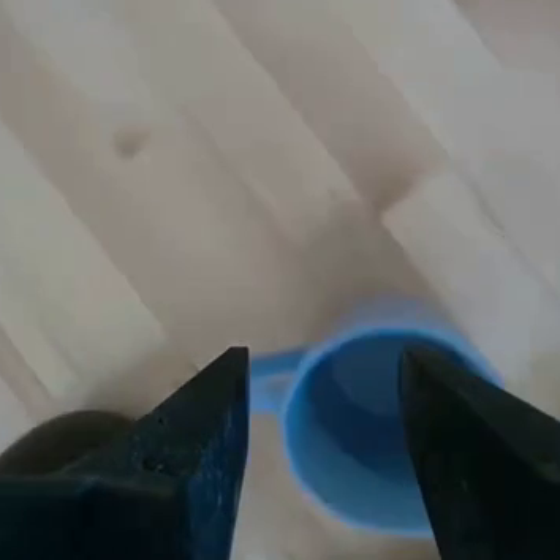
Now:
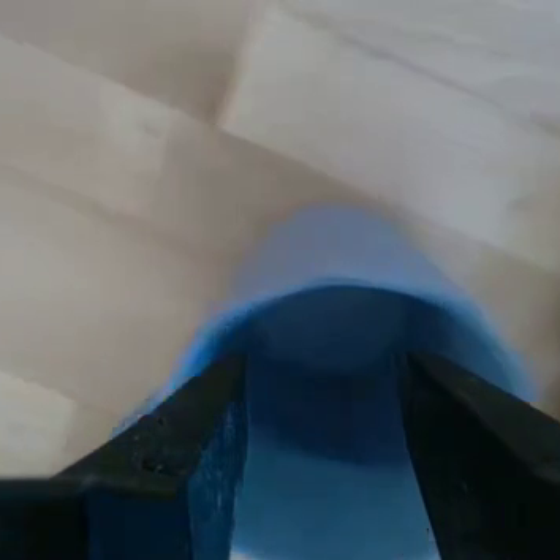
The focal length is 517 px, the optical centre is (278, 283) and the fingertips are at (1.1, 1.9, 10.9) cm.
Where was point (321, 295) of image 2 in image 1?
[377, 350]
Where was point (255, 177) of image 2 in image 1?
[384, 262]
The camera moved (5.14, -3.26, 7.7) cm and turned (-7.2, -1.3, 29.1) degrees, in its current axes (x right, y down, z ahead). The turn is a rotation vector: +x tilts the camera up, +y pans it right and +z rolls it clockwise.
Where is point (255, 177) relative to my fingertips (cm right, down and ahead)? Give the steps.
Same point in image 1: (384, 262)
Lens distortion: small
With the camera's turn undone = (384, 262) rotated by (7.2, 1.3, -29.1) degrees = (357, 145)
Parallax in x = 357 - 255 = 102 px
Pixels from centre = 357 - 278 = 79 px
Depth = (focal length * move right - pixels from centre * move ahead) / parallax = (517 * 5.14 - 79 * 7.7) / 102 = (2657.38 - 608.3) / 102 = 2049.08 / 102 = 20.1 cm
Right of the camera = (x - centre x) * depth / focal length = (255 - 278) * 20.1 / 517 = -0.9 cm
Down from the camera = (y - centre y) * depth / focal length = (177 - 283) * 20.1 / 517 = -4.1 cm
Offset = (right, down, depth) - fingertips = (-0.9, -4.1, 20.1) - (1.1, 1.9, 10.9) = (-2.0, -6.0, 9.2) cm
Between the fingers? no
